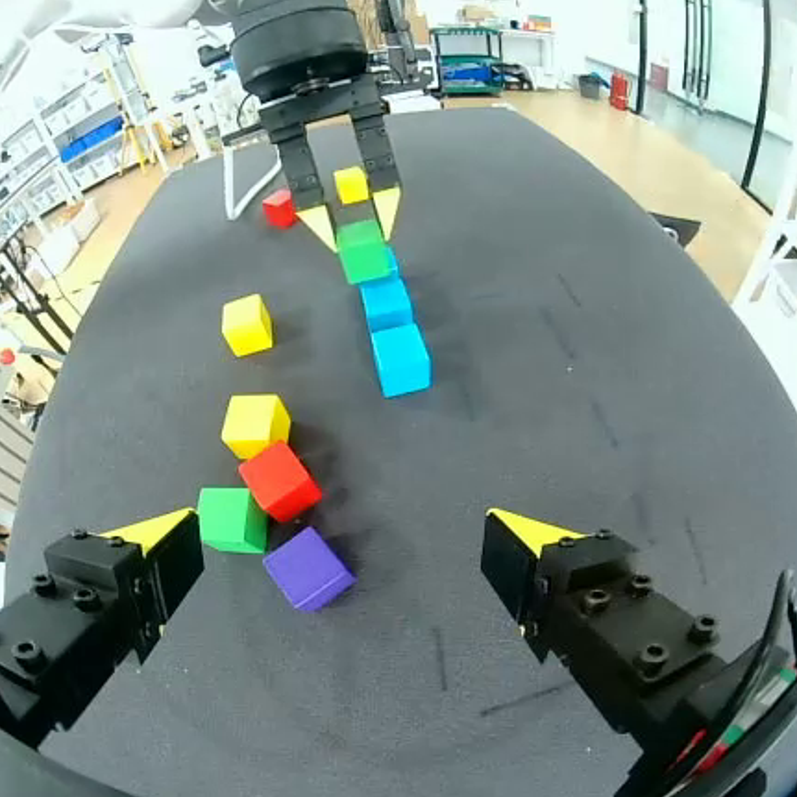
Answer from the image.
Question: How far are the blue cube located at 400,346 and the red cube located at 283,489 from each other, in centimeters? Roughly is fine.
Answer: 11 centimeters

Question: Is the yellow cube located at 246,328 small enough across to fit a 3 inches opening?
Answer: yes

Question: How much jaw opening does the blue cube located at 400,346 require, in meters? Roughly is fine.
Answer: 0.03 meters

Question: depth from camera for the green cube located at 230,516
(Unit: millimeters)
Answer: 184 millimeters

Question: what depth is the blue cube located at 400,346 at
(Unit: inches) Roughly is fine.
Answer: 9 inches

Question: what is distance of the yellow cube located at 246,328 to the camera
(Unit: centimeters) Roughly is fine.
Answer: 27 centimeters

